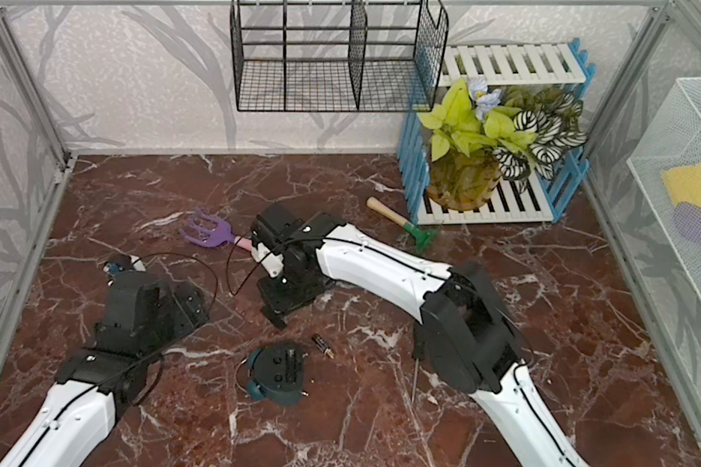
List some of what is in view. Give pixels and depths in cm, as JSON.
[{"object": "green wooden mini rake", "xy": [421, 237], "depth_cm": 108.8}]
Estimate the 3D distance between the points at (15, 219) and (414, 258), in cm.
83.3
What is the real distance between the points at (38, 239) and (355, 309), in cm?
66.9
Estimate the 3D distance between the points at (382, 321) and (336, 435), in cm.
21.3
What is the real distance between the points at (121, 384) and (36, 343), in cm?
44.4
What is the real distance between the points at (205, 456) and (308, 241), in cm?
37.6
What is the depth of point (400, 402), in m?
0.882
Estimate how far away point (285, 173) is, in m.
1.200
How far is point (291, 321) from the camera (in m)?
0.974
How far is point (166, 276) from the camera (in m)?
1.034
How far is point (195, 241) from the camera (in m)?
1.080
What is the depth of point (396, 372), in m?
0.914
